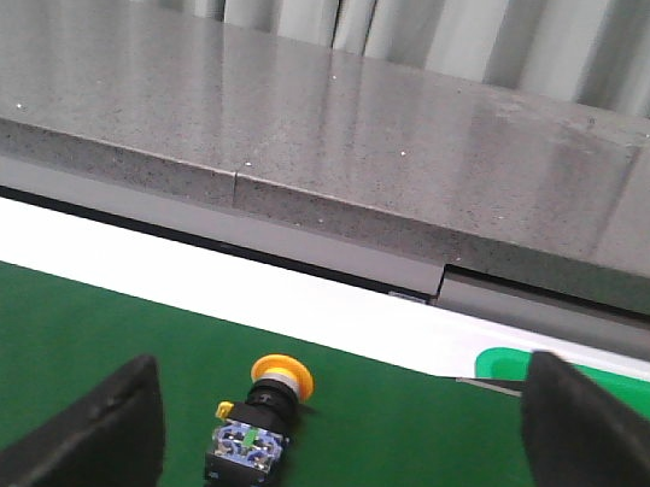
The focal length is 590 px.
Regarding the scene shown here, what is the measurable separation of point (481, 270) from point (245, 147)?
0.26 metres

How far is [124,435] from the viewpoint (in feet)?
0.31

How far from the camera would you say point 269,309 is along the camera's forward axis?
0.54 meters

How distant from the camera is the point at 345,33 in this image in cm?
95.3

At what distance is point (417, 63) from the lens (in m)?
0.96

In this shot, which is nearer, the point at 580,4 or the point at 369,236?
the point at 369,236

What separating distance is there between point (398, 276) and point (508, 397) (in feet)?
0.67

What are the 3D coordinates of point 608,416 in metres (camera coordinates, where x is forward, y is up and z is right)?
(0.086, -0.025, 0.042)

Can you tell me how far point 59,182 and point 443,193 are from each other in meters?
0.38

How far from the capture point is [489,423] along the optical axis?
366 mm

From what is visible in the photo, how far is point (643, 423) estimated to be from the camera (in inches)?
3.33

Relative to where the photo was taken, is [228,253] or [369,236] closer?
[369,236]

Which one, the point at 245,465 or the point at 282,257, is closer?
the point at 245,465

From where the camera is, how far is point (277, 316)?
52.9 cm

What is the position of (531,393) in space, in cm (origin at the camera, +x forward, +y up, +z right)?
(10.7, -2.7, 3.8)

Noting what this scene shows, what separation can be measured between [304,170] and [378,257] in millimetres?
112

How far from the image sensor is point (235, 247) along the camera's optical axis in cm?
59.9
